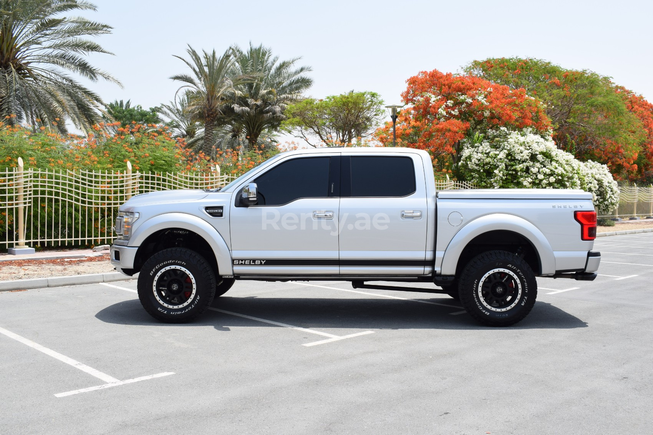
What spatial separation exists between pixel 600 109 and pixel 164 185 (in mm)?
27376

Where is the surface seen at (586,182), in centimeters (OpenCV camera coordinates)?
(1258, -169, 2861)

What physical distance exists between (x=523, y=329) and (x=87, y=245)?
11643mm

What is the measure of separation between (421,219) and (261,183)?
202cm

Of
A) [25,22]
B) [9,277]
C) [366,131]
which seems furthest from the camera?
[366,131]

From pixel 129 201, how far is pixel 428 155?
3924mm

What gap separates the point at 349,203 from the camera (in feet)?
23.6

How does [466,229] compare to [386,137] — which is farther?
[386,137]

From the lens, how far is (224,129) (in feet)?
133

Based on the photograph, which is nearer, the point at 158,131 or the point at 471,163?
the point at 471,163

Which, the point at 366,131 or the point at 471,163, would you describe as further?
the point at 366,131

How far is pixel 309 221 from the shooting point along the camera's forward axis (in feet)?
23.6

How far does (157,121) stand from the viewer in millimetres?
71938

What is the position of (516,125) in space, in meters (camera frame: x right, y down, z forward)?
(8.75, -4.22, 27.20)

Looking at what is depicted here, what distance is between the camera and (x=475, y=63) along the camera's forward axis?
34.8 meters

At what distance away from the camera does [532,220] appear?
714 centimetres

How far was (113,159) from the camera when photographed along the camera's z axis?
54.2 ft

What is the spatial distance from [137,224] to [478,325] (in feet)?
14.4

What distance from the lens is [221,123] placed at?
38.7m

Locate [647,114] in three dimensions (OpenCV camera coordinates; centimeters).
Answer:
(2391, -765, 4412)

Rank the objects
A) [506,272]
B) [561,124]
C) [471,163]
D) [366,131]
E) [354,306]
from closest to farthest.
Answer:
[506,272], [354,306], [471,163], [561,124], [366,131]

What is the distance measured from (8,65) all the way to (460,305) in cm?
1923

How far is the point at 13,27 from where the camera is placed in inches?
806
